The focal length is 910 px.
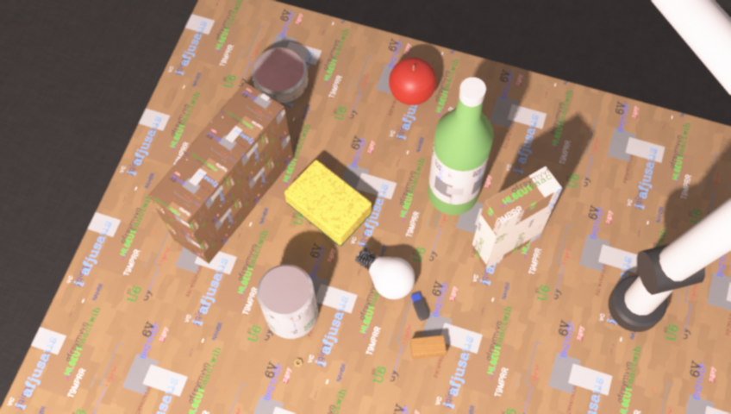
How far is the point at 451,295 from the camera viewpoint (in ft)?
4.254

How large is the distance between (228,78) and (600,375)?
71.8 cm

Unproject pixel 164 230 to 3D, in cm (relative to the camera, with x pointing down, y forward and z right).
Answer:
(3.5, 134.0, -29.6)

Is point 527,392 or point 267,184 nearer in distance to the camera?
point 527,392

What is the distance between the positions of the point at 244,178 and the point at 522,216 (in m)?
0.381

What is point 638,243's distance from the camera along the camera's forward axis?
1.324 m

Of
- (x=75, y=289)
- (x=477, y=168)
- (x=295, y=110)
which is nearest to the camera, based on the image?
(x=477, y=168)

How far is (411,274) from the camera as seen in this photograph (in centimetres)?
126.1

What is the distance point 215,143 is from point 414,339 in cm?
37.8

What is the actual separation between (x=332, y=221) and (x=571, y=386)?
0.402 m

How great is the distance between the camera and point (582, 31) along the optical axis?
2206 mm

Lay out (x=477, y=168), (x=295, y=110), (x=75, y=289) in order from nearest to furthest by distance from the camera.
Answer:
(x=477, y=168) < (x=75, y=289) < (x=295, y=110)

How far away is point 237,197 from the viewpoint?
1.270 metres

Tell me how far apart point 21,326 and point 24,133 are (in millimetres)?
465

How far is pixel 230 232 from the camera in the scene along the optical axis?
4.340 ft

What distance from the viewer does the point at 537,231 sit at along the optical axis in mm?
1293

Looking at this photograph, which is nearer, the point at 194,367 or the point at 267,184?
the point at 194,367

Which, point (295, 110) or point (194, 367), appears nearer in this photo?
point (194, 367)

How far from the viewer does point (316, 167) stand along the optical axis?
4.377 ft

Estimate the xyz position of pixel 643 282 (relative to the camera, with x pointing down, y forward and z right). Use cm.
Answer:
(9.5, 114.5, 34.9)

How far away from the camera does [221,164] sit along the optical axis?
1.199 metres

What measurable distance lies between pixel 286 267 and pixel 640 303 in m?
0.471

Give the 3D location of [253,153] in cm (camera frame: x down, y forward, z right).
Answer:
(-7.3, 123.1, -15.2)
